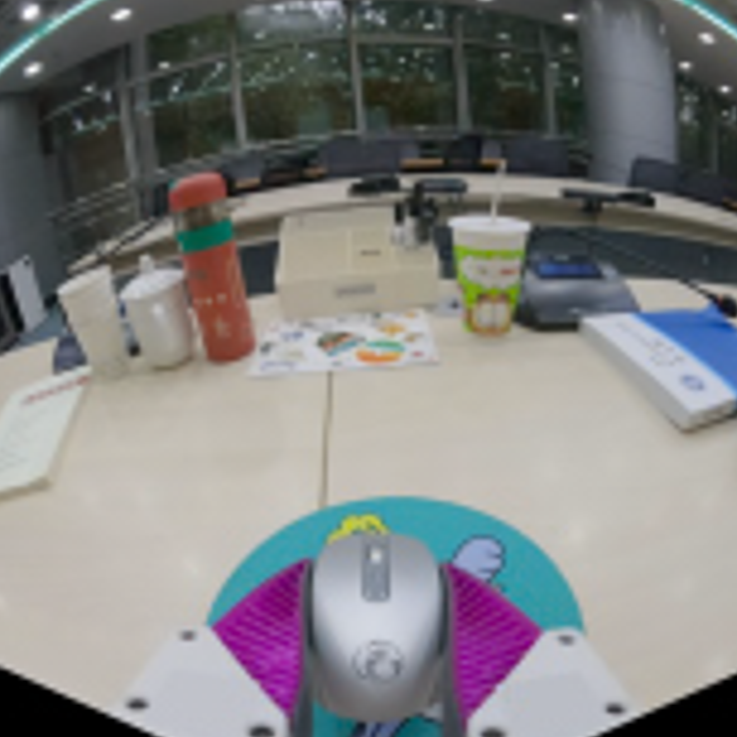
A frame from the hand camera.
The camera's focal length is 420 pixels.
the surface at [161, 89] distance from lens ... 3819 millimetres
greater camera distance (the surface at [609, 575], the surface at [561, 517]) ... The surface at [561, 517]
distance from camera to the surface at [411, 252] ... 569 millimetres
